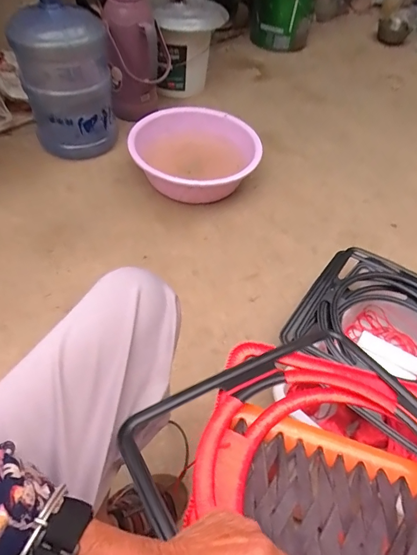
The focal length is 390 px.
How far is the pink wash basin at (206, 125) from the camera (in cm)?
112.4
